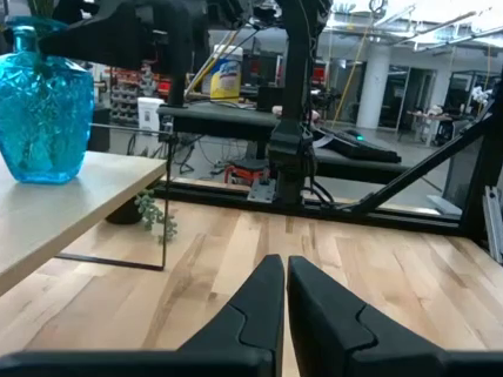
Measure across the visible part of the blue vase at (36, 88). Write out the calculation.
Real size ~ 12.8 cm
Endpoints: (36, 18), (36, 182)
Size in pixels = 182 - 18 = 164 px
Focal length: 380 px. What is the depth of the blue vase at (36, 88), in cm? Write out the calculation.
Depth = focal length * real size / size in pixels = 380 * 12.8 / 164 = 29.7 cm
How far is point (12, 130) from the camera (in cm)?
29.6
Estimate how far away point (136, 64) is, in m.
0.325
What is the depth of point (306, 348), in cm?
8.2
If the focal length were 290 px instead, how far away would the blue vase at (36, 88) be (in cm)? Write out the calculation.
Depth = focal length * real size / size in pixels = 290 * 12.8 / 164 = 22.6 cm
